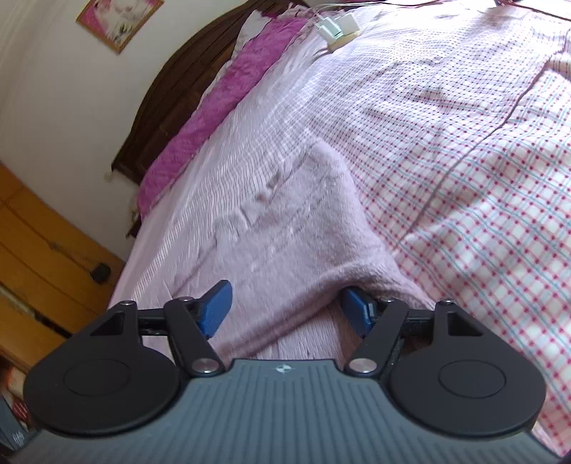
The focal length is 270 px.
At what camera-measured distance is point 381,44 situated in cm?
34.0

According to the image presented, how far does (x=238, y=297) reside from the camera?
21.7cm

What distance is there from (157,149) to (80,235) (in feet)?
4.460

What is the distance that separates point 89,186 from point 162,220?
1.769m

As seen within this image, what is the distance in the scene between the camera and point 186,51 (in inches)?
64.37

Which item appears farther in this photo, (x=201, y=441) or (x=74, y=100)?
(x=74, y=100)

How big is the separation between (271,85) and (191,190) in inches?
20.30

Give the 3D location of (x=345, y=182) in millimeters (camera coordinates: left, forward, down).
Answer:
(-45, 196, -31)

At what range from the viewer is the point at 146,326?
0.080 meters

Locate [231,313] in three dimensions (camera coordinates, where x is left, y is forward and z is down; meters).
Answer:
(0.046, 0.211, 0.075)

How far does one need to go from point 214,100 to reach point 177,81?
2.076 feet

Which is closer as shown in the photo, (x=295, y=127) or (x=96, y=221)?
(x=295, y=127)

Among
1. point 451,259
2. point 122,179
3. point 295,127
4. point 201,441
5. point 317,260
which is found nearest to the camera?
point 201,441

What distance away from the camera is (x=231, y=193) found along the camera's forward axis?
1.409 feet

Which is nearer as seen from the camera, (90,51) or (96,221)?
(90,51)

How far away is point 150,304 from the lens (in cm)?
43.3

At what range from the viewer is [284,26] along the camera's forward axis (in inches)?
54.22

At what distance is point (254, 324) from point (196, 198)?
50.4cm

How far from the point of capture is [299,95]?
45.6 cm

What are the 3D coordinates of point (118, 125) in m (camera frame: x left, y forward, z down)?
(1.445, 1.850, -0.848)

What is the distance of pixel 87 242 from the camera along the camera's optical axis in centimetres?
222.8

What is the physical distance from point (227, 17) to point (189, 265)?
205.2 cm

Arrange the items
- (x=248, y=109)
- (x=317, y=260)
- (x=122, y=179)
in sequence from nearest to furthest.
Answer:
1. (x=317, y=260)
2. (x=248, y=109)
3. (x=122, y=179)
